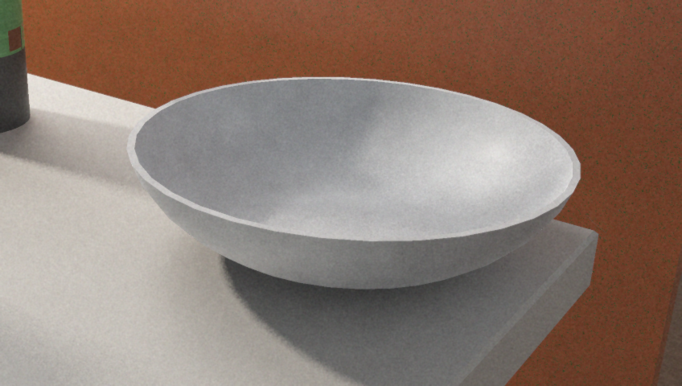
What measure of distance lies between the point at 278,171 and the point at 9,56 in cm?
16.0

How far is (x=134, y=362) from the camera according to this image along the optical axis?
12.81 inches

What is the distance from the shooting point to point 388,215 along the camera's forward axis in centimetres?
43.3

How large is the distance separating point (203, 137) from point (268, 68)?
0.270m

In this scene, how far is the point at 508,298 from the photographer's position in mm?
378

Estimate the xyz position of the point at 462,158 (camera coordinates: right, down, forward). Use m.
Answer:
(0.057, -0.016, 0.459)

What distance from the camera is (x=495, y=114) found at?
45.7cm

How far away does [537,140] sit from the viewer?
1.417 ft

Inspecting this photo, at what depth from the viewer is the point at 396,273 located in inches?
13.21

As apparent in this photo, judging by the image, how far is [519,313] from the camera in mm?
370

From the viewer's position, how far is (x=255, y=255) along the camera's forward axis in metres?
0.338

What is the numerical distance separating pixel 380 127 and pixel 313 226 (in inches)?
3.25

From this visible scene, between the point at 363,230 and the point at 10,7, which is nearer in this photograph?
the point at 363,230

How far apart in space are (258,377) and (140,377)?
0.125 ft

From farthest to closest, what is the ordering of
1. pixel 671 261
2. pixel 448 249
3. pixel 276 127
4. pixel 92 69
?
pixel 92 69, pixel 671 261, pixel 276 127, pixel 448 249

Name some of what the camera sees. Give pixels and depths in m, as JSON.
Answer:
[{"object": "bowl", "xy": [352, 178], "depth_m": 0.466}]

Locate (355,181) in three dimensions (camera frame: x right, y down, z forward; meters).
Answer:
(0.007, -0.006, 0.464)

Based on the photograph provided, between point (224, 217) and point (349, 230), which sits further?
point (349, 230)
